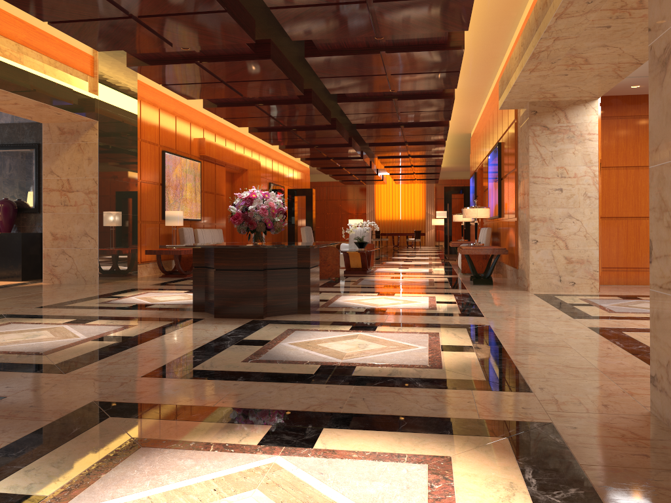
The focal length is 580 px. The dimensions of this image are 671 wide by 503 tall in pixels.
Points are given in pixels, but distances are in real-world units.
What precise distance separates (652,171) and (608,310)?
4027 millimetres

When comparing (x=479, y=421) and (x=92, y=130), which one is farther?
(x=92, y=130)

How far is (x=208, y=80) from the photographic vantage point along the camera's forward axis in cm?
921

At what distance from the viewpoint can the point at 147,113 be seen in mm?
11553

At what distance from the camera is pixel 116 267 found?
33.8ft

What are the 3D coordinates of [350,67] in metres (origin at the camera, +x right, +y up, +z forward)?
(0.22, 2.36, 8.53)

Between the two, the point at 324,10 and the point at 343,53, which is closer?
the point at 324,10

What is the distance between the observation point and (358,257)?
11.8 meters

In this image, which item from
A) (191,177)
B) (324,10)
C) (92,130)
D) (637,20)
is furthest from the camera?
(191,177)

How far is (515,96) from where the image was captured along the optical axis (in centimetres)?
804

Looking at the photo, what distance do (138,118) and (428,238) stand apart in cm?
2351

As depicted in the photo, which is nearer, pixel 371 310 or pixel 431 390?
pixel 431 390

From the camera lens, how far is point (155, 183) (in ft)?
39.2

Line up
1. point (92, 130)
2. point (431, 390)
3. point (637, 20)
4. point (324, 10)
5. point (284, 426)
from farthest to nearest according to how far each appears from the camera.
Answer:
point (92, 130), point (324, 10), point (637, 20), point (431, 390), point (284, 426)

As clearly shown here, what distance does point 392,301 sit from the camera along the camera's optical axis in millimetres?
7240

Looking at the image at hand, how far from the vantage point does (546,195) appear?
831 cm

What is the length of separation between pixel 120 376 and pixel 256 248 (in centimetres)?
246

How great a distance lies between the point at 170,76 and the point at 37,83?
72.9 inches

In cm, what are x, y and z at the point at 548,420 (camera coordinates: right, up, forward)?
(99, -90, 270)

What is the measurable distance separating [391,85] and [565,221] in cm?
357

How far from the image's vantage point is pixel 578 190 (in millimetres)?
8235

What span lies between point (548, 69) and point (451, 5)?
1.42 m

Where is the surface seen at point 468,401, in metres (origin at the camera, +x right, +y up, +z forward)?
(0.69, -0.90, 3.01)
